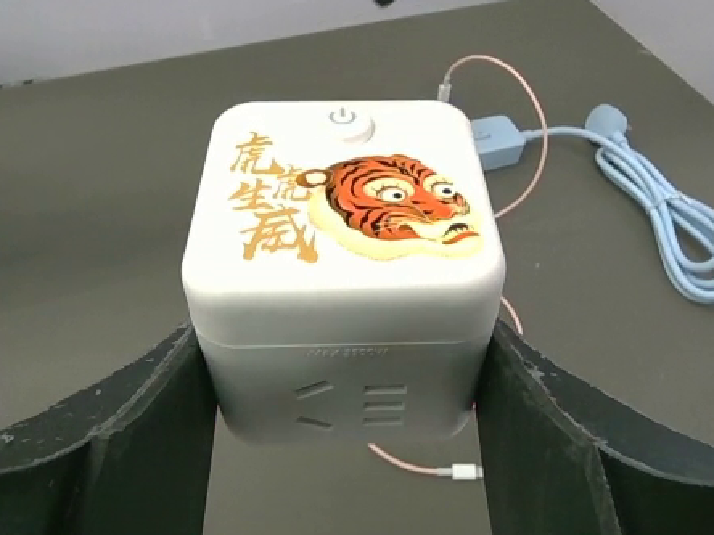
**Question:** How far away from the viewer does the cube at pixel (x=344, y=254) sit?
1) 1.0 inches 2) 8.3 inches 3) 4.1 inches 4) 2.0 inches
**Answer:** 3

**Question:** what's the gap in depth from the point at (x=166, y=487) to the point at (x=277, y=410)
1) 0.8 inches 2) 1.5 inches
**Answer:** 1

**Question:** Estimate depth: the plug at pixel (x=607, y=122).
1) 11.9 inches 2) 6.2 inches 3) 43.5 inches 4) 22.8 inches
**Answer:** 4

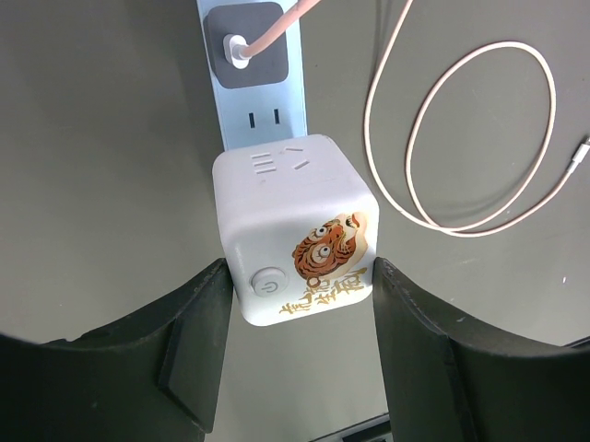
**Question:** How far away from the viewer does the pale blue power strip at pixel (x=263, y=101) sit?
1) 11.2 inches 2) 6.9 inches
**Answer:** 2

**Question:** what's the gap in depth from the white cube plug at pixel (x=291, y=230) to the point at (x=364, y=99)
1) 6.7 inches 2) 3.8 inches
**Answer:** 2

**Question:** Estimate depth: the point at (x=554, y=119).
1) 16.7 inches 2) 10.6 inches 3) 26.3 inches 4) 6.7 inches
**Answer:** 2

